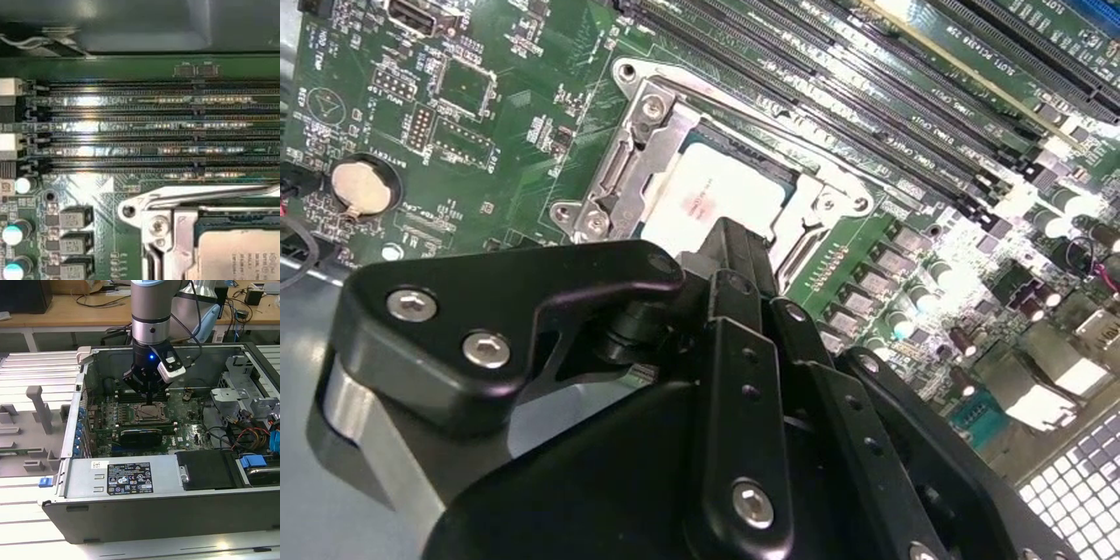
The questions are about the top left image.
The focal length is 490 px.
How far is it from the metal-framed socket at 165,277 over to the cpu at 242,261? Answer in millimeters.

32 mm.

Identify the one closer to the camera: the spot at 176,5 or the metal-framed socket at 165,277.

The spot at 176,5.

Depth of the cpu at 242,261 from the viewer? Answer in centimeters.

19.0 cm.

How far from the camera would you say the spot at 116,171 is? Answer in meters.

0.203 m.

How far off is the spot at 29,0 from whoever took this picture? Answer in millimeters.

136 mm.

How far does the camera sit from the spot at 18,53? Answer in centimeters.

20.5 cm.

